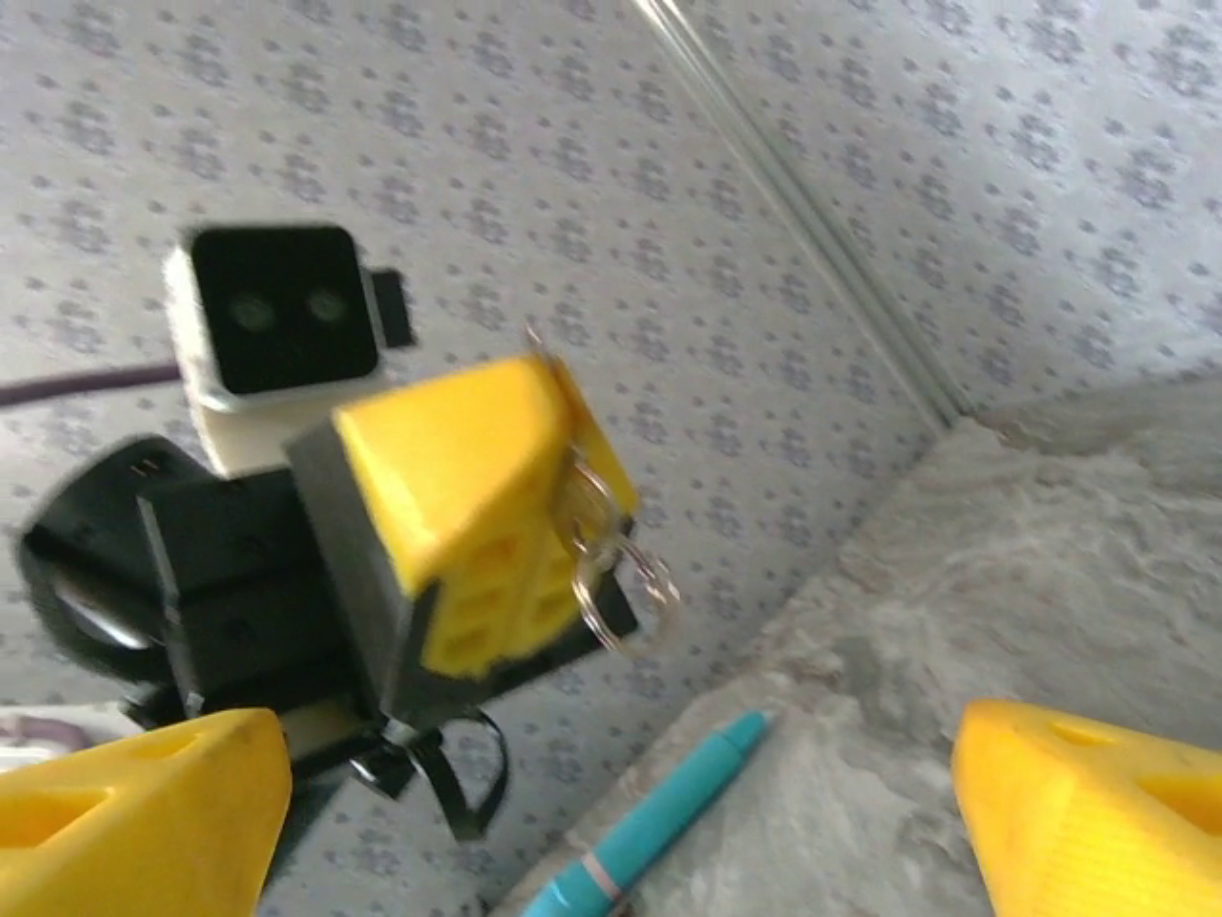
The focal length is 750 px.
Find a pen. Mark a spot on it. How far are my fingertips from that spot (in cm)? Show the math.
Where the fingertips would meet: at (622, 741), depth ≈ 9.3 cm
Pen: at (659, 814), depth ≈ 56.2 cm
Forward = object depth - fingertip depth = 56.2 - 9.3 = 46.9 cm
Right of the fingertips ≈ 3.4 cm
Down from the fingertips ≈ 23.4 cm
Total distance = √(forward² + right² + down²) = √(46.9² + 3.4² + 23.4²) = 52.5 cm
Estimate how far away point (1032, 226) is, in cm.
65.6
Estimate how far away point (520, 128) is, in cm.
75.8
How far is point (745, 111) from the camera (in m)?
0.808
